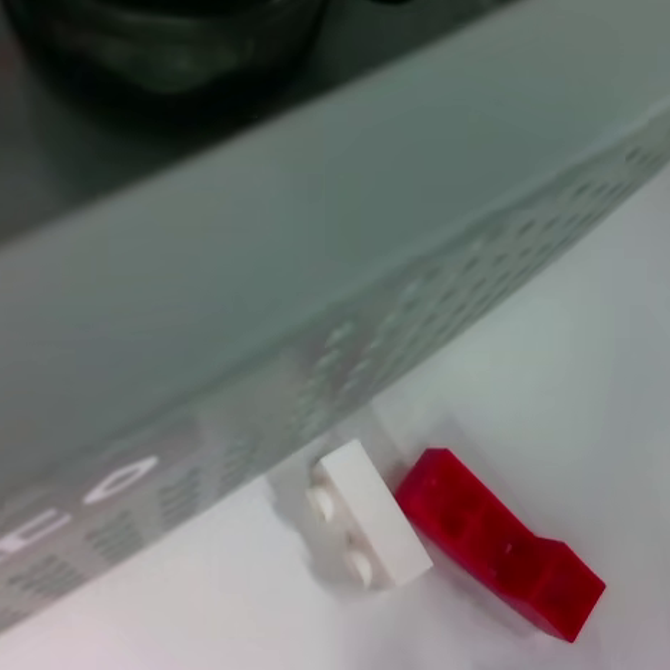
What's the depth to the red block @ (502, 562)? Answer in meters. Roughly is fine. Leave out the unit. 0.19
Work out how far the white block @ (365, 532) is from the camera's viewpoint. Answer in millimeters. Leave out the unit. 180
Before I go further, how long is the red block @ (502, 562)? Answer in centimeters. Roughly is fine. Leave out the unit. 5
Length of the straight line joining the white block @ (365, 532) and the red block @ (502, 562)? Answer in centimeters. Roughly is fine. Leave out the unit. 3
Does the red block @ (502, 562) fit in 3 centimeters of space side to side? Yes
